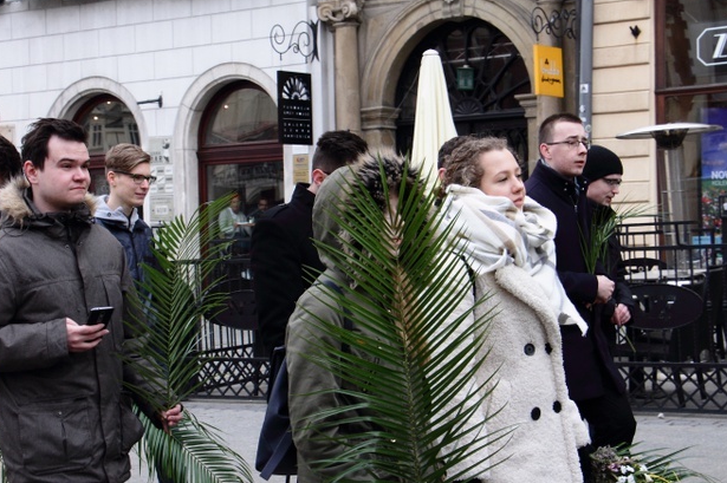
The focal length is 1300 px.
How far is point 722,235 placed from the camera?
488 inches

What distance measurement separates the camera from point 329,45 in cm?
1883

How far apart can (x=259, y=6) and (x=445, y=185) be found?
49.7 ft

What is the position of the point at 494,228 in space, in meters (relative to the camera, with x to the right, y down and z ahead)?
(0.43, -0.04, 4.21)

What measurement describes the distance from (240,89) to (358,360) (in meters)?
17.3

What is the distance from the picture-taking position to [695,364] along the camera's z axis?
395 inches

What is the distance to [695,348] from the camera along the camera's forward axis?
10.2m

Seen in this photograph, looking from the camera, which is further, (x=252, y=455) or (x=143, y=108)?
(x=143, y=108)

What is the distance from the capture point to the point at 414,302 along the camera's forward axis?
10.3 feet

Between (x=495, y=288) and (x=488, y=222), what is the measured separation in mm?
220

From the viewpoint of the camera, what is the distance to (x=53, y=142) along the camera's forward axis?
4255 millimetres

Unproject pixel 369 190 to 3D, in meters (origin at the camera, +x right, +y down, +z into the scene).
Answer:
(0.02, -0.14, 3.55)

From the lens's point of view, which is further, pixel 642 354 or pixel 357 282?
pixel 642 354

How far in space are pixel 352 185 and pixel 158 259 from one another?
131cm

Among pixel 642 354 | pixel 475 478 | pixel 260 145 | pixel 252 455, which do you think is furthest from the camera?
pixel 260 145

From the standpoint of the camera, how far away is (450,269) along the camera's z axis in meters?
3.18

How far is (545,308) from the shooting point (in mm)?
4184

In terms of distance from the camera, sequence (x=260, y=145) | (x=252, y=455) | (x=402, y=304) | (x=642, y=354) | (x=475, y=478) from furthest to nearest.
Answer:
(x=260, y=145), (x=642, y=354), (x=252, y=455), (x=475, y=478), (x=402, y=304)

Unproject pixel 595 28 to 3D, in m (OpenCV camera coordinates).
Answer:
(2.95, -2.71, 16.64)

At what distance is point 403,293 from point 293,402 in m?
0.56

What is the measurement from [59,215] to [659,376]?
26.5 ft

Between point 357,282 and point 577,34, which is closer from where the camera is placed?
point 357,282

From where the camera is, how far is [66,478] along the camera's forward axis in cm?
403
